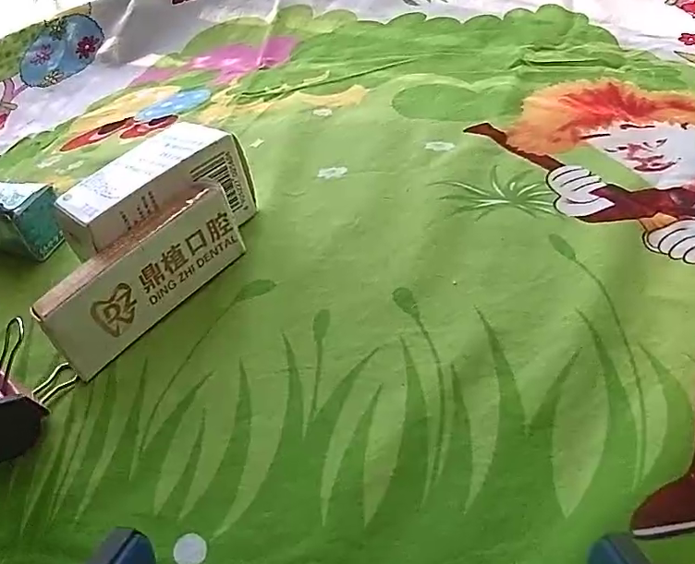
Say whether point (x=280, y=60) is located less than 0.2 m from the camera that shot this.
nope
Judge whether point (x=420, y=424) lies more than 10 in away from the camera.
nope
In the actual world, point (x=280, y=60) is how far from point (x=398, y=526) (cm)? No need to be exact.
34 cm or so.
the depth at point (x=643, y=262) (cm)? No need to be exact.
18 cm from the camera.
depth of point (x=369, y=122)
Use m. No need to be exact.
Estimated at 0.29 m.
